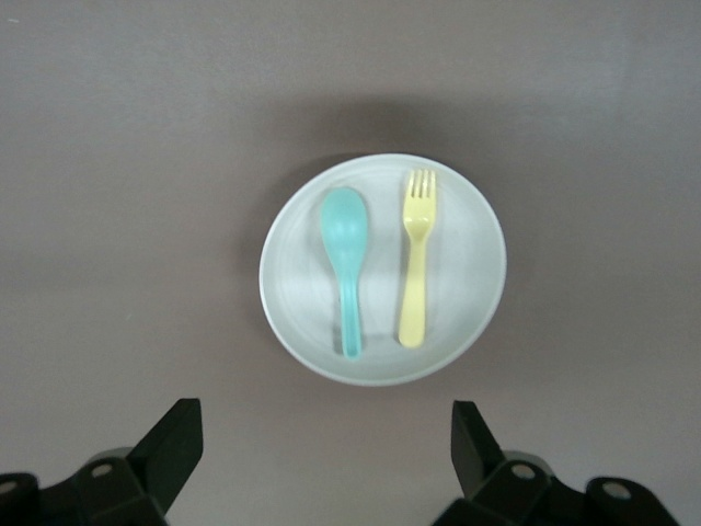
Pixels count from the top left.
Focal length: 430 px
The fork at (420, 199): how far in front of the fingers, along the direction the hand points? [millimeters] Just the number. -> 176
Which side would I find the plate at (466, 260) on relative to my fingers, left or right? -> right
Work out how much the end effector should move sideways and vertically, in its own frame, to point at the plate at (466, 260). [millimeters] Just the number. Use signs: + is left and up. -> -105, 51
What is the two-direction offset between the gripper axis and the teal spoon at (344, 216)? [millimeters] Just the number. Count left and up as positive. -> -3, 87
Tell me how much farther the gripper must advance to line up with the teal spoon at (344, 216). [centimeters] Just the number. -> 16.5
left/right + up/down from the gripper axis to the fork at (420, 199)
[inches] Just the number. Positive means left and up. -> -2.4, 3.9
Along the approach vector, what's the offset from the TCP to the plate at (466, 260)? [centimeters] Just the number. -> 20.0
